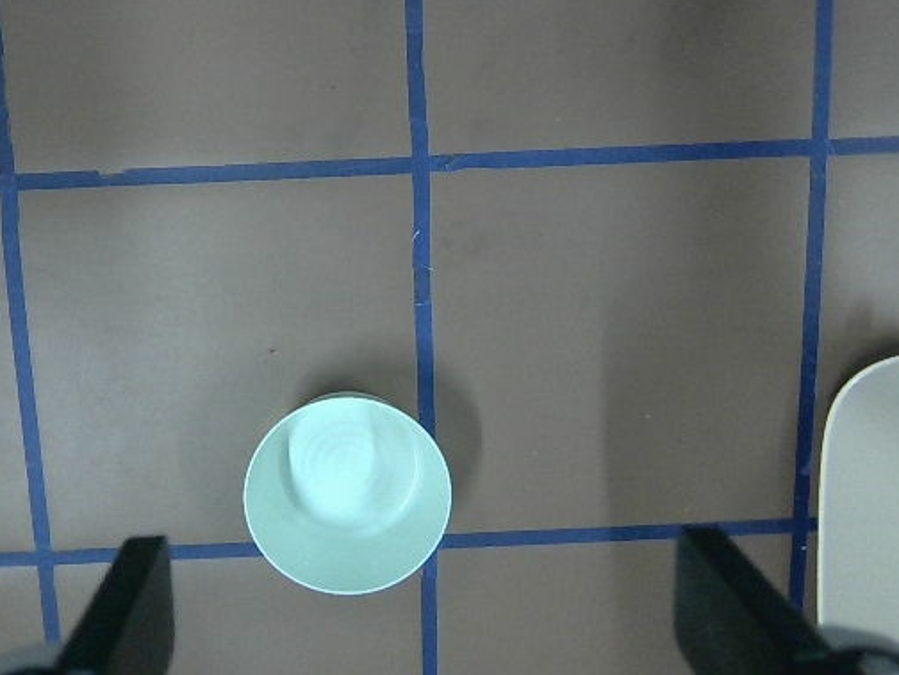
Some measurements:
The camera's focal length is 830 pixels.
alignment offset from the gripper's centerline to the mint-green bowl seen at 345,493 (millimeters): 22 to the left; 131 down
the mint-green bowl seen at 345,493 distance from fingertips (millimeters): 374
